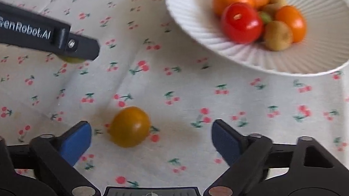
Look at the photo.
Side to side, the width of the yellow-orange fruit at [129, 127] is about 1.1 in.
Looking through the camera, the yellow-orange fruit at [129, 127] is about 6.5 in away.
